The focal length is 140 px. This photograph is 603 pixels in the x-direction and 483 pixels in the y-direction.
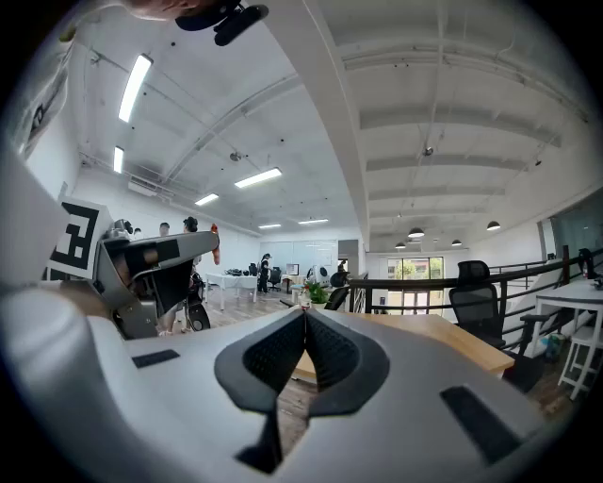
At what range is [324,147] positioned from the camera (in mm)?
2948

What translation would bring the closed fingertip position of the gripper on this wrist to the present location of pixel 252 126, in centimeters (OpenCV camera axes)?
(-105.3, -237.2, 226.6)

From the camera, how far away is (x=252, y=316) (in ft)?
9.249

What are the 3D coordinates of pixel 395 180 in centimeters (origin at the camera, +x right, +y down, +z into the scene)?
(279.9, -182.3, 374.5)

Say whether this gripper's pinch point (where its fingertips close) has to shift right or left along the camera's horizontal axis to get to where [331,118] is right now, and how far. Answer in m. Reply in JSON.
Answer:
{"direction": "right", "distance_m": 0.209}

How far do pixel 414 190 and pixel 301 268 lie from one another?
5.430 meters

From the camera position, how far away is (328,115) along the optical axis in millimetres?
834

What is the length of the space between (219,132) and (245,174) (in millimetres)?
1845

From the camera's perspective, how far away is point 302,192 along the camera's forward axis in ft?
16.497

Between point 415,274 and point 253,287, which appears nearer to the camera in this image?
point 253,287

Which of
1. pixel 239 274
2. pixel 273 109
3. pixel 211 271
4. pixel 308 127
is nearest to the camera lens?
pixel 273 109

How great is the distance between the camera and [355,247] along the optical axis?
6.280 m

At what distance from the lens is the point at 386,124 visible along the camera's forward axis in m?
1.930

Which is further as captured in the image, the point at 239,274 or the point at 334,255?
the point at 334,255

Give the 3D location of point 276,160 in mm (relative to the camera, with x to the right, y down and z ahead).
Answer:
(-721, -2095, 3447)

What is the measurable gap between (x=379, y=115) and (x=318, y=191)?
314.3 cm

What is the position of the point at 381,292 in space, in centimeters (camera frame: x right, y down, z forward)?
(415.3, 283.6, 686.4)

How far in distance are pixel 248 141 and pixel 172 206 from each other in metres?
4.339

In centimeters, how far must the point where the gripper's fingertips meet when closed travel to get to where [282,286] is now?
672.1

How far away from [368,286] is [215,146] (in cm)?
419.0

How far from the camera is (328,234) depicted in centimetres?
658.3

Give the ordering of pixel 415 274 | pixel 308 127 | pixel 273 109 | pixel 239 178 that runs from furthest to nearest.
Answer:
pixel 415 274 > pixel 239 178 > pixel 308 127 > pixel 273 109

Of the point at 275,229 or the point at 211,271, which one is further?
the point at 275,229

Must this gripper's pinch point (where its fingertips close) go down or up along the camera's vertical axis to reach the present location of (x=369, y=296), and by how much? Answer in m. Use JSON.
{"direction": "down", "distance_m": 0.454}

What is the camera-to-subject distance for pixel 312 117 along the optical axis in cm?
218.6

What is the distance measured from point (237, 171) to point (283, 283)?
4.936 metres

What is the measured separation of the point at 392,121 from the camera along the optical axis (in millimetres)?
1876
